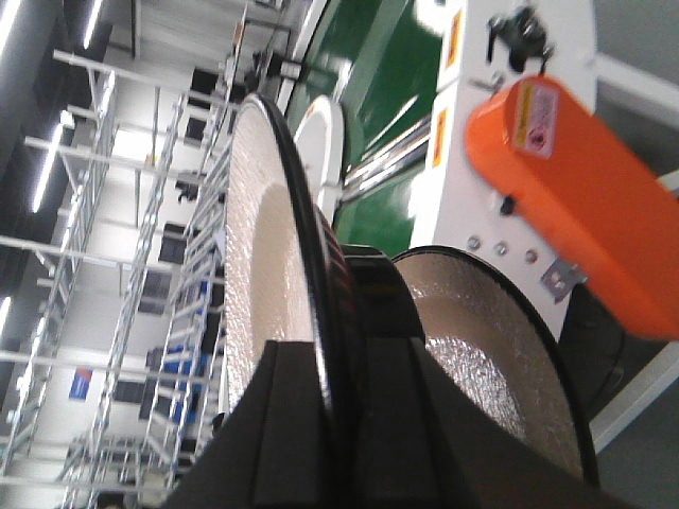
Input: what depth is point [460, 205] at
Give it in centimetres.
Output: It's about 74.4 centimetres away.
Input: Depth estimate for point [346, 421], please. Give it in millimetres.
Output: Roughly 90 millimetres.
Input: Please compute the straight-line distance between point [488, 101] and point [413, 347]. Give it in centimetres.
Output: Somewhere around 70.8 centimetres.
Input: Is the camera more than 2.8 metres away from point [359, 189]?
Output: no
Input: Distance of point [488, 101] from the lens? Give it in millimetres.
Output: Depth: 751 millimetres.
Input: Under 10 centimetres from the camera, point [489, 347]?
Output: no
